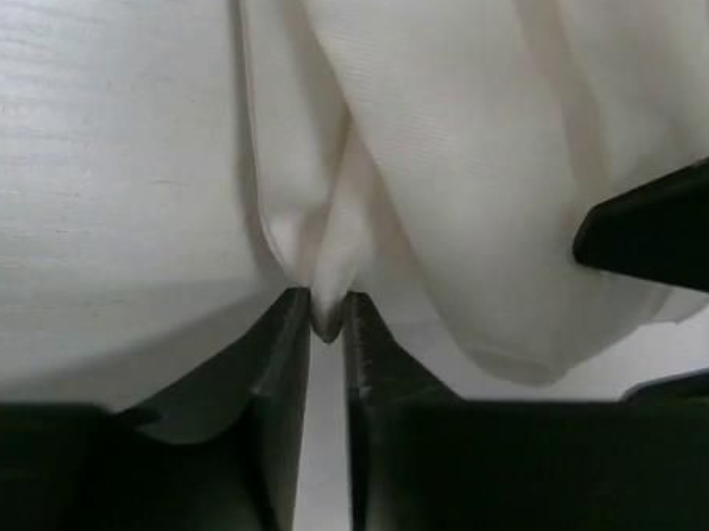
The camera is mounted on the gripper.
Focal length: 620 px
the point at (128, 149) or the point at (325, 515) nearer to camera

the point at (128, 149)

Answer this for the image: the point at (53, 59) closer to the camera than the point at (681, 285)?

yes

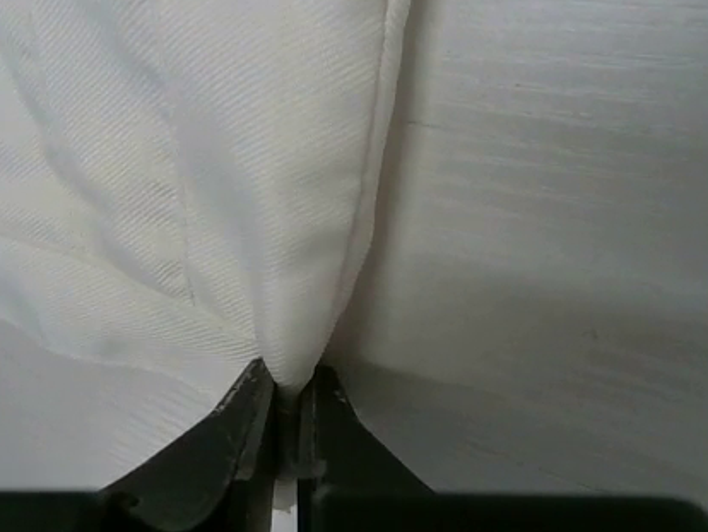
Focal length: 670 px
the point at (505, 231) or the point at (344, 332) nearer to camera

the point at (505, 231)

Answer this for the image: the point at (587, 177) closer to the camera than the point at (300, 230)?

yes

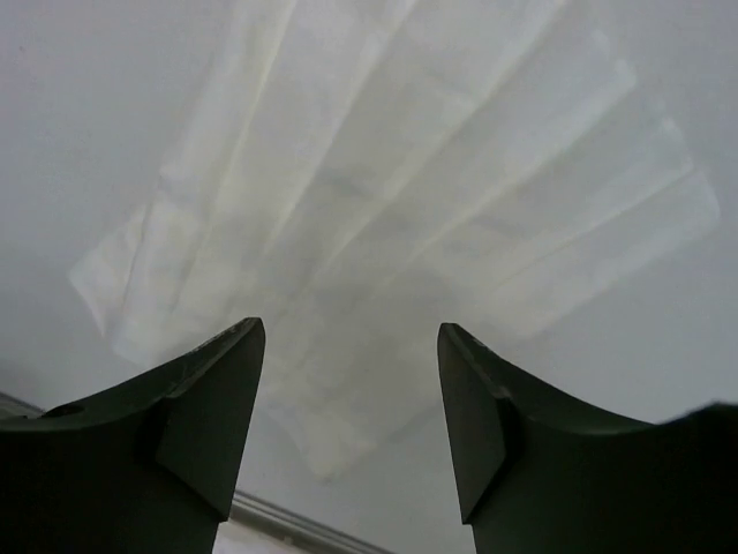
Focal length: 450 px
the point at (718, 347) or the point at (360, 489) nearer to camera

the point at (718, 347)

Answer this for the image: the point at (239, 366) closer to the camera than the point at (609, 276)?

yes

